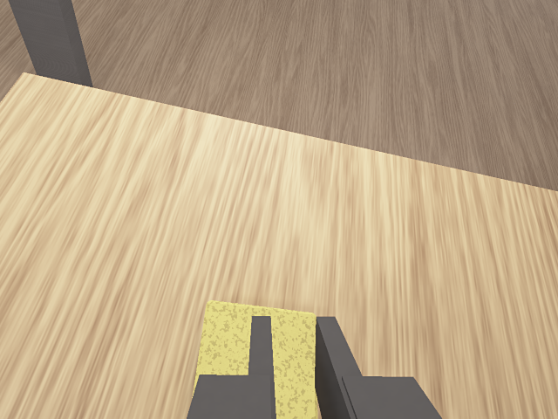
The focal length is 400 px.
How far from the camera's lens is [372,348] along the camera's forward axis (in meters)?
0.27

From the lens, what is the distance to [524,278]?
32.4cm

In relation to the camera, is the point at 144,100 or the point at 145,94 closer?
the point at 144,100

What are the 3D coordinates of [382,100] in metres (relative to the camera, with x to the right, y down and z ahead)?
(0.415, -0.439, 1.657)

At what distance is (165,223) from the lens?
28.9 cm

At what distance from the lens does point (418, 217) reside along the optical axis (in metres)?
0.34

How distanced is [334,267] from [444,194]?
13.0 cm

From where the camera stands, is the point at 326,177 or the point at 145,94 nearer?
the point at 326,177

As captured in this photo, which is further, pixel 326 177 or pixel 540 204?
pixel 540 204

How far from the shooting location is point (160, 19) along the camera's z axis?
168.5cm

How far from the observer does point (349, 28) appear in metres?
1.90

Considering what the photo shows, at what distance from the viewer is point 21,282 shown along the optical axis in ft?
0.81

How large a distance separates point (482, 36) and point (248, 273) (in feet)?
7.38

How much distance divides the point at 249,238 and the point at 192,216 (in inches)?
1.81

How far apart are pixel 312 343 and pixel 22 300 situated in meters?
0.18

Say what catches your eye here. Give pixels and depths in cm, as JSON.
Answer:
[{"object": "sponge", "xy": [288, 352], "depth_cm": 23.1}]

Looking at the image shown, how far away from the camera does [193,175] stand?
0.32m

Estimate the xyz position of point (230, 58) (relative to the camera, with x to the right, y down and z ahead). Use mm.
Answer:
(-199, -612, 1628)
